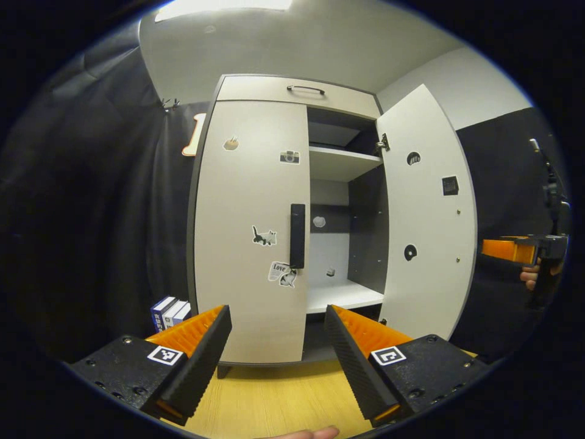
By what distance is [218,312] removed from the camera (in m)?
0.126

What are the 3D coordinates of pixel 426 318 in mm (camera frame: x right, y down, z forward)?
(305, 245, 303)

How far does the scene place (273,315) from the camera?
0.395 meters

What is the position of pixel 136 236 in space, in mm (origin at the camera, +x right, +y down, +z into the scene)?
(-672, 83, 645)

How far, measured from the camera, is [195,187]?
37.9 cm

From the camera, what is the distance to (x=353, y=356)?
7.3cm

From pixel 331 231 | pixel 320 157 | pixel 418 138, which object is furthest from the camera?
pixel 331 231

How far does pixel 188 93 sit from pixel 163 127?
0.359 metres

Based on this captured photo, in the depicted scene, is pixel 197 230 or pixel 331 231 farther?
pixel 331 231

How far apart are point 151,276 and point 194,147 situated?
737 millimetres

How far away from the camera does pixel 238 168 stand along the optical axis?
40.2 centimetres

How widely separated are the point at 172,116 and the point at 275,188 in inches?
37.31

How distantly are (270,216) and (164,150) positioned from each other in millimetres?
810

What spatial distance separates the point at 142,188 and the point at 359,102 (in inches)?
37.49

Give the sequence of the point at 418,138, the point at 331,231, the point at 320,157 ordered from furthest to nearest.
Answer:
the point at 331,231 → the point at 320,157 → the point at 418,138

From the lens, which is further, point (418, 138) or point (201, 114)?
point (201, 114)

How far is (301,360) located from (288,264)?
0.353m

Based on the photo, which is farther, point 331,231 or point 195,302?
point 331,231

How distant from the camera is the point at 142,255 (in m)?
0.677

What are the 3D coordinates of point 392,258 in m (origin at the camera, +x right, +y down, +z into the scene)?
(0.274, 0.117, 0.472)

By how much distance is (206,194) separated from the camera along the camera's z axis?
1.261ft

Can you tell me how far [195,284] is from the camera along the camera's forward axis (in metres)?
0.366

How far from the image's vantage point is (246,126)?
16.37 inches
